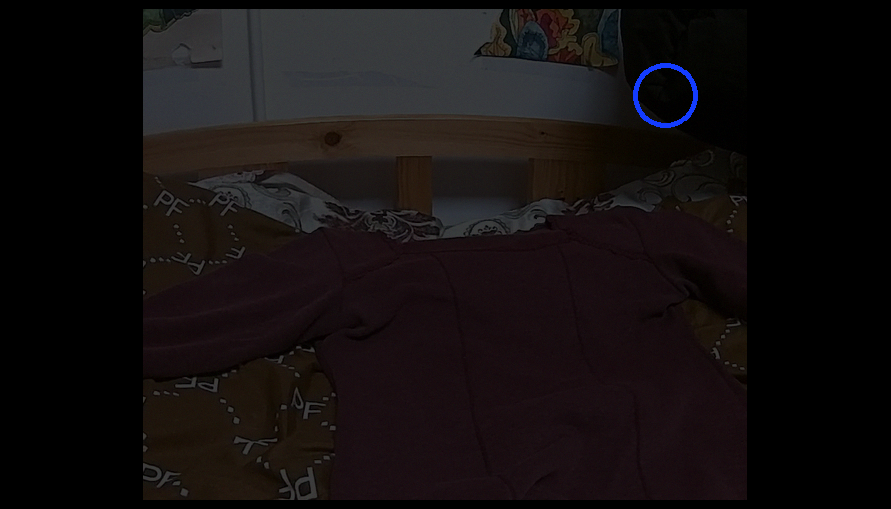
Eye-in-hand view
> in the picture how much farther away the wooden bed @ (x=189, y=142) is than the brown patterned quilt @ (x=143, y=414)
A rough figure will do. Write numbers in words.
Thirty-four centimetres.
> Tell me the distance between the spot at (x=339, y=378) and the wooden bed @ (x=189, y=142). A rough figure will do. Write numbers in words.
Forty-two centimetres.
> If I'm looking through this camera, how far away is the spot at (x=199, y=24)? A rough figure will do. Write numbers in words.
Sixty-nine centimetres.
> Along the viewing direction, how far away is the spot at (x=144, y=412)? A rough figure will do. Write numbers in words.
Thirty-four centimetres.
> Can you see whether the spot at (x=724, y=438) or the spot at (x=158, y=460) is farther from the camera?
The spot at (x=724, y=438).
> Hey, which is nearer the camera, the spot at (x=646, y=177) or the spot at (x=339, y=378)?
The spot at (x=339, y=378).
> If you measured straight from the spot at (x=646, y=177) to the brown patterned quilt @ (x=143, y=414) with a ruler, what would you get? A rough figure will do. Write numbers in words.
Sixty-eight centimetres.
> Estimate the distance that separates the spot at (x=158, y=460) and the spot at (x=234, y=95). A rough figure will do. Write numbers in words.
Fifty-six centimetres.
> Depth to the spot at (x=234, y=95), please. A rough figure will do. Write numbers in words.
Seventy-three centimetres.
